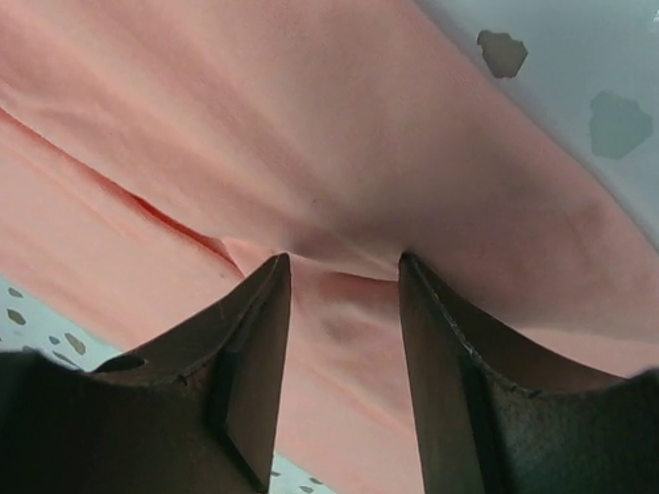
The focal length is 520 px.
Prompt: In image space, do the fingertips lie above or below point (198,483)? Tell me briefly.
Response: The fingertips appear above point (198,483) in the image.

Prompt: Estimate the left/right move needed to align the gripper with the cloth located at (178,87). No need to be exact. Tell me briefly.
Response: Estimate: 4 centimeters to the left.

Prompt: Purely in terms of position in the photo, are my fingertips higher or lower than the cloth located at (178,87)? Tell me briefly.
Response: The fingertips are lower in the photo.

